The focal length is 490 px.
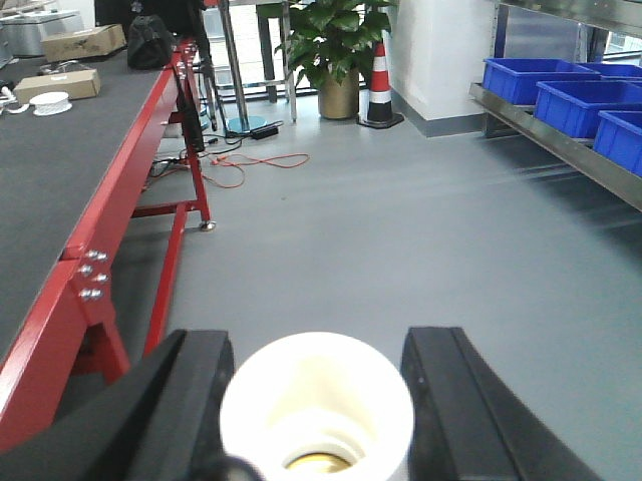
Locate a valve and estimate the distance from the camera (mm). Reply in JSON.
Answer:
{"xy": [319, 385], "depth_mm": 123}

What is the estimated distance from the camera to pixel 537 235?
6.673 feet

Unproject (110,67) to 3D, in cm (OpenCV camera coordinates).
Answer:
(-78.4, -57.6, 192.0)

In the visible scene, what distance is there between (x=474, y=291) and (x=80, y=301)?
1394 mm

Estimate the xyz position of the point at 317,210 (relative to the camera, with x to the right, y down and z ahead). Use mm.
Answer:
(24, -23, 2343)

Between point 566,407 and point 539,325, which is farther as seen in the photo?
point 539,325

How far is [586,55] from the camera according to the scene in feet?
9.429

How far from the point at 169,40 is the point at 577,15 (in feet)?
5.118

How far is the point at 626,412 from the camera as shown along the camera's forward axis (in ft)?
4.340

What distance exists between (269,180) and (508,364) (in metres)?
1.565

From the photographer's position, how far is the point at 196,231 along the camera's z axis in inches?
89.26

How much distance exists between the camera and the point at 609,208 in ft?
7.104

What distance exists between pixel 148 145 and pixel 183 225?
2.701 feet

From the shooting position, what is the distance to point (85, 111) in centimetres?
144.7

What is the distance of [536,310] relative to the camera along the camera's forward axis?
1.674 m

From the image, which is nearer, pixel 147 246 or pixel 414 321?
pixel 414 321

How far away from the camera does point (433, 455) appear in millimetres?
89
